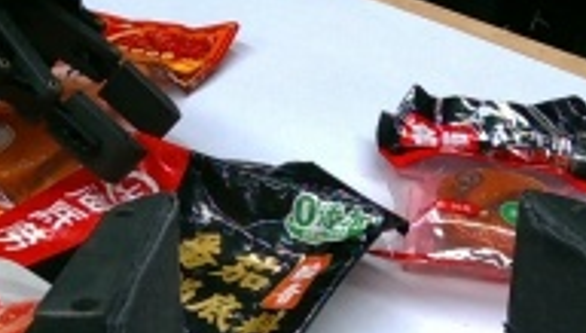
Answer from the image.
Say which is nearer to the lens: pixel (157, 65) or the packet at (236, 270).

The packet at (236, 270).

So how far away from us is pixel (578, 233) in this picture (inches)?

~3.3 inches.

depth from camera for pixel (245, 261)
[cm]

~26.6 centimeters.

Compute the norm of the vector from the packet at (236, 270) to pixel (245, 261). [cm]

~0.6 centimeters.

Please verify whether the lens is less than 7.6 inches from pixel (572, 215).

Yep.

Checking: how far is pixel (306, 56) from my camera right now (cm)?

~47.9 centimeters.

